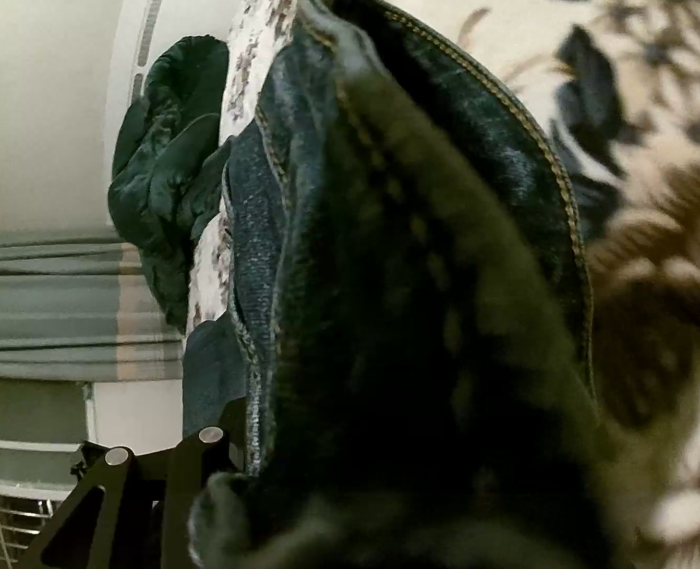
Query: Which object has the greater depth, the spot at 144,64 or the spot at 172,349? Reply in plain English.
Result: That's the spot at 172,349.
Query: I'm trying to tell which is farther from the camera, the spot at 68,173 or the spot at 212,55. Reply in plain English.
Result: I think the spot at 68,173.
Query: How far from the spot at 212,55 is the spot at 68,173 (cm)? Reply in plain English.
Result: Around 117.3 cm.
